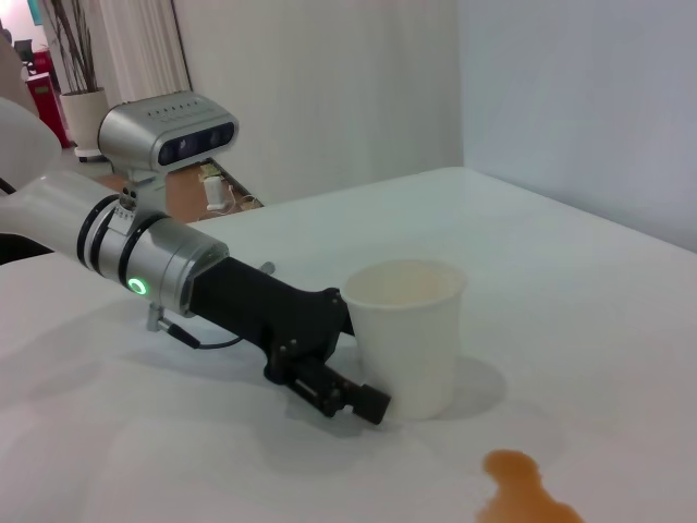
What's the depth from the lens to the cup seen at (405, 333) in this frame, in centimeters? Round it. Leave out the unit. 36
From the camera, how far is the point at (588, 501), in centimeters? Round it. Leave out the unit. 32
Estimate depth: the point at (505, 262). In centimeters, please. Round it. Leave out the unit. 58
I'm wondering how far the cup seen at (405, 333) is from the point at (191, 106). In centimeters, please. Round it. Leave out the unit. 19
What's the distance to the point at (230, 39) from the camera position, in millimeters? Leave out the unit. 2379
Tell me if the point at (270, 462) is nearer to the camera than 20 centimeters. no
